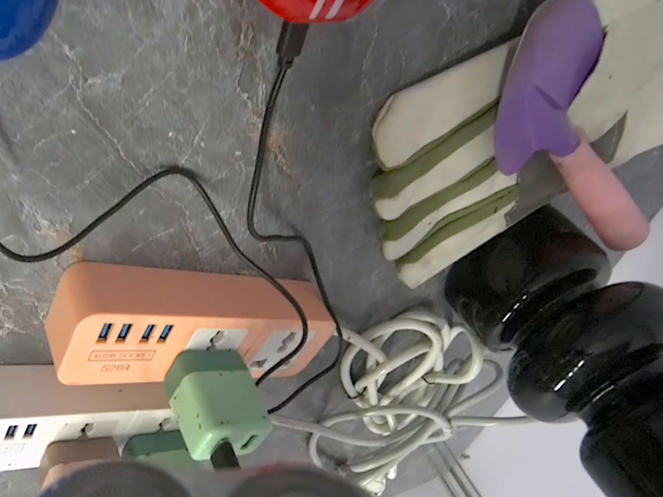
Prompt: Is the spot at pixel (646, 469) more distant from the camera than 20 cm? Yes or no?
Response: yes

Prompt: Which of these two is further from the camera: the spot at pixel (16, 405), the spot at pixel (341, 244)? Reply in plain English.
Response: The spot at pixel (341, 244) sits farther back.

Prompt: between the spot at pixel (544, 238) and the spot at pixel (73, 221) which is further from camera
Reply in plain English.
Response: Probably the spot at pixel (544, 238).

